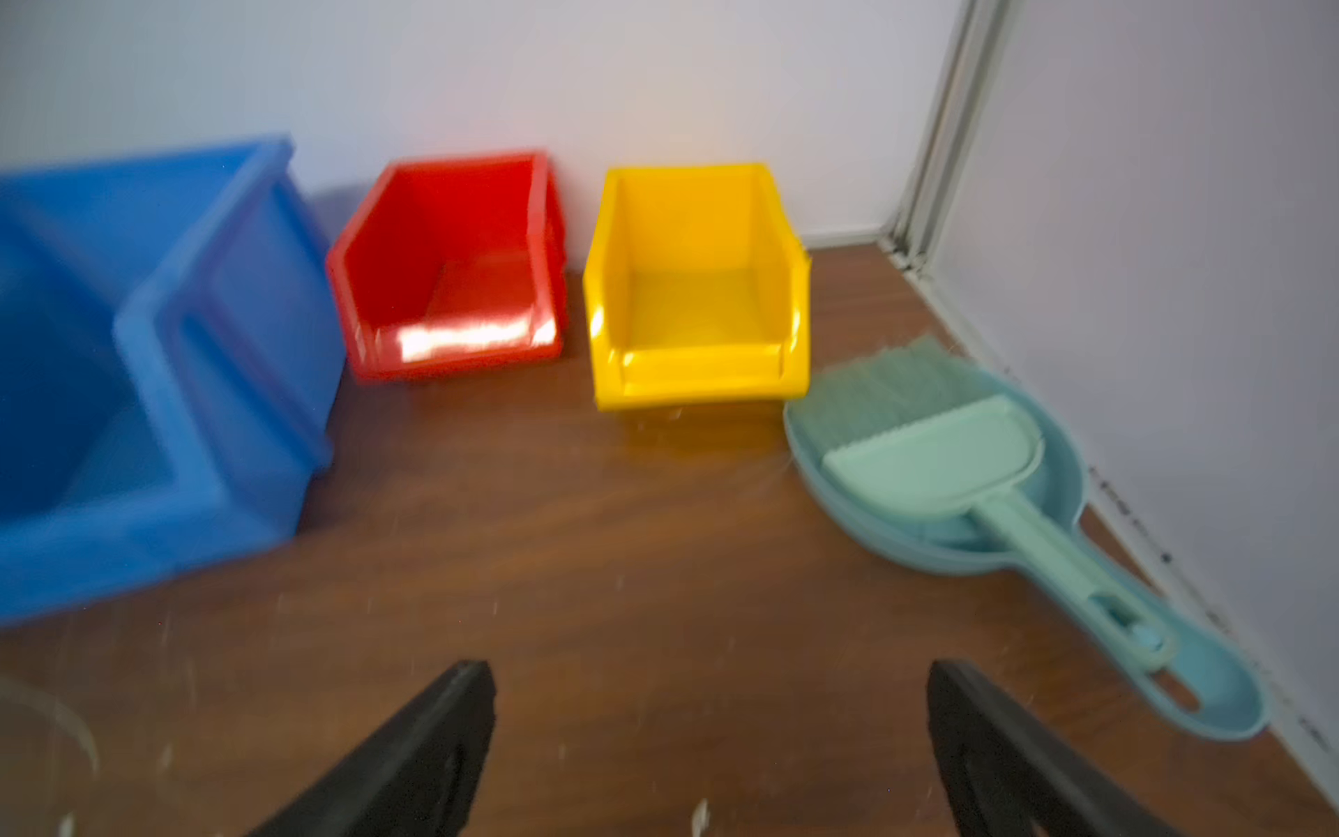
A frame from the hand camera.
Operator: Should the operator aim the camera further right or left to push the blue plastic bin at <174, 344> out of the frame sooner?
Robot: right
Operator: If this photo were rotated 180 degrees, which side would the red bin at <448, 254> be on, right or left?
Robot: right
